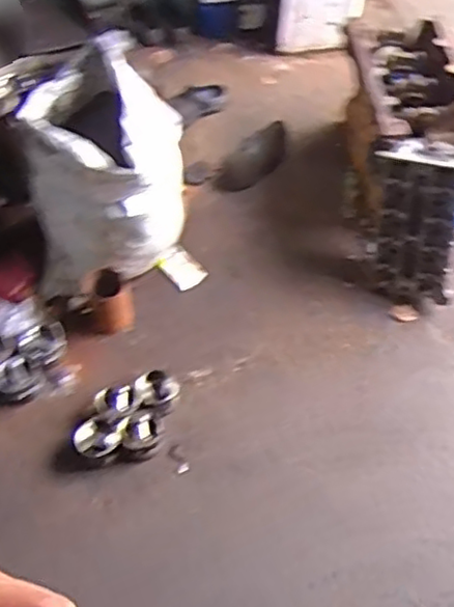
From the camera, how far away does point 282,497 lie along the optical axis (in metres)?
1.541

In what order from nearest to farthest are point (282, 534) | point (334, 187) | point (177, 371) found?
point (282, 534) → point (177, 371) → point (334, 187)

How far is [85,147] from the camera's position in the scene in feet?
4.717

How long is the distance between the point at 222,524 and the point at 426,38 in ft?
4.617

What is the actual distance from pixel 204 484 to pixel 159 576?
0.209 meters

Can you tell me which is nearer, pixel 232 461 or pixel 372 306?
pixel 232 461

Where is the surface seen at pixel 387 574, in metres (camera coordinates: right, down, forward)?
(0.337, 0.567, 1.476)

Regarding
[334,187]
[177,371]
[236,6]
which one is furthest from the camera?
[236,6]

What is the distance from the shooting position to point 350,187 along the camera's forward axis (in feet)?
6.602

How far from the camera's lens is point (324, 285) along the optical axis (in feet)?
6.181

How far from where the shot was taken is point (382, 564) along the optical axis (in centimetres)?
148.8

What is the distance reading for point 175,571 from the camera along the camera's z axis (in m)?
1.467

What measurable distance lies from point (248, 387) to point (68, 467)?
1.474 feet

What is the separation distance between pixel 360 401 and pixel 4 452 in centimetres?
83.3

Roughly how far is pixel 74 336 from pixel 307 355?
586mm

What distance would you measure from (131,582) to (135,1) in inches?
71.61

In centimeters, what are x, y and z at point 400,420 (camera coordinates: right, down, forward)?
(42.1, 28.2, 168.0)

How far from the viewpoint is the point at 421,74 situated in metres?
1.886

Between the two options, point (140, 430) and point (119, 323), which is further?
point (119, 323)

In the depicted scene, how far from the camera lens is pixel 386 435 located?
5.427 ft

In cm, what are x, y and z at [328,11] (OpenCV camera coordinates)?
(34.3, -98.7, 228.6)

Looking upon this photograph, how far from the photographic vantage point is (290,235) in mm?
1989

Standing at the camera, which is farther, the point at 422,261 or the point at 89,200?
the point at 422,261
